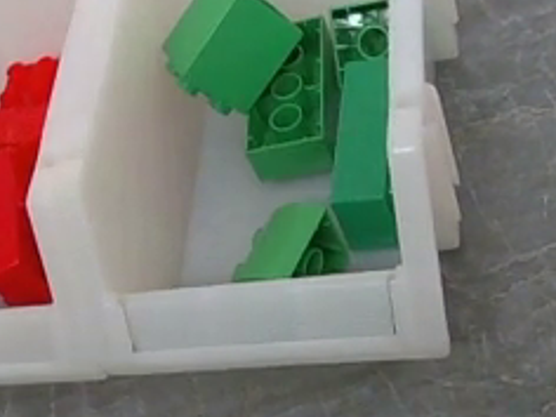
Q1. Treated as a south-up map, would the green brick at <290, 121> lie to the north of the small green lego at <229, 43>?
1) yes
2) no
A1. 1

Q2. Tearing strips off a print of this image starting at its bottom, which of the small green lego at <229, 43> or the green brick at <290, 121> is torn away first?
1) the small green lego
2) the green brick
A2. 2

